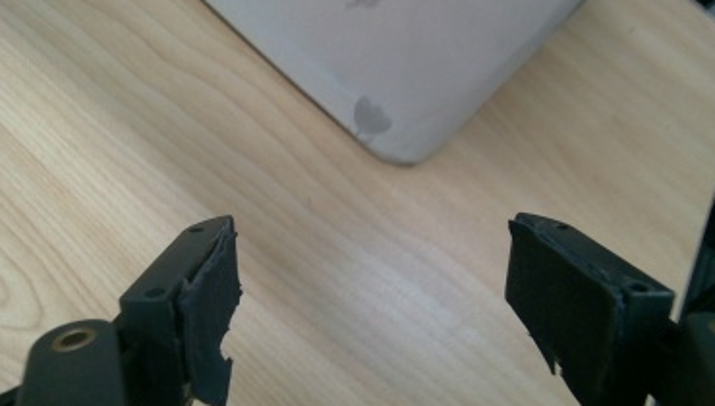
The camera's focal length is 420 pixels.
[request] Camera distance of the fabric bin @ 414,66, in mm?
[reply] 174 millimeters
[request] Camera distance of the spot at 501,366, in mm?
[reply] 186 millimeters
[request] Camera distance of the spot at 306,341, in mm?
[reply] 166 millimeters
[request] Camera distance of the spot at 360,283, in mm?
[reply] 182 millimeters
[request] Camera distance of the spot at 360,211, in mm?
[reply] 195 millimeters
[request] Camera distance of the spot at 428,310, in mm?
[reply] 187 millimeters
